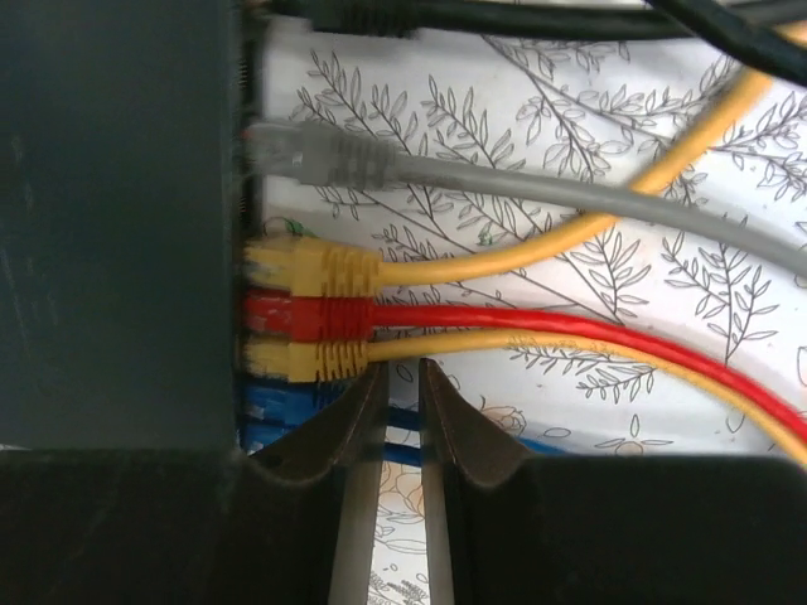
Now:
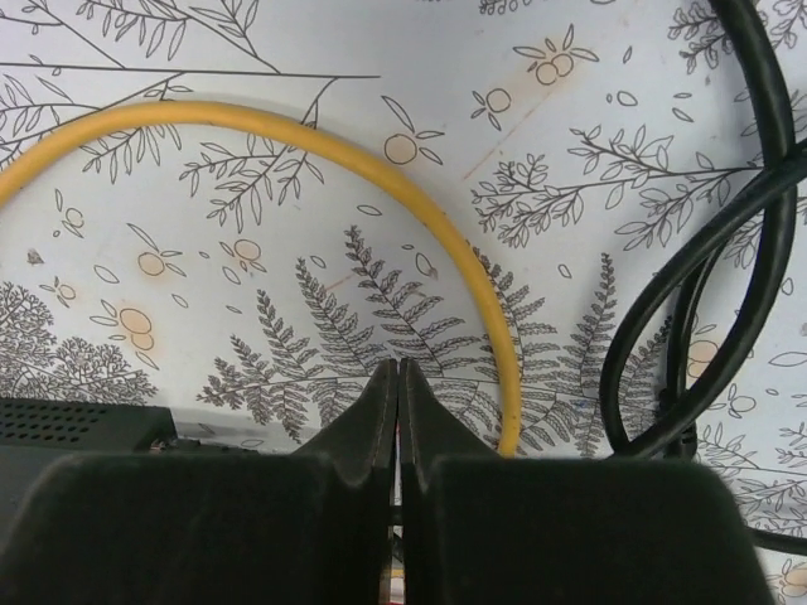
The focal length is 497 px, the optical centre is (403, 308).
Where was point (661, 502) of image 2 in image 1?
on the gripper
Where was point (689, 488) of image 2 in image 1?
on the gripper
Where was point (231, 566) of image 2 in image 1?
on the gripper
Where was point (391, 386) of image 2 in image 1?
on the gripper
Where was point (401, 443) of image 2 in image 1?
on the gripper
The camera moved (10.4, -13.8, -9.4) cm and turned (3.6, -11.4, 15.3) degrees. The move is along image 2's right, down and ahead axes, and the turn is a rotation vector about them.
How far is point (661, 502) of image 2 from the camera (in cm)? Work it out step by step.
Match in image 1: it moves with the camera, so can't triangulate
Estimated depth ≈ 3.2 cm
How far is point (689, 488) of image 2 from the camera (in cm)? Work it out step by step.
Match in image 1: it moves with the camera, so can't triangulate
Estimated depth ≈ 3.2 cm
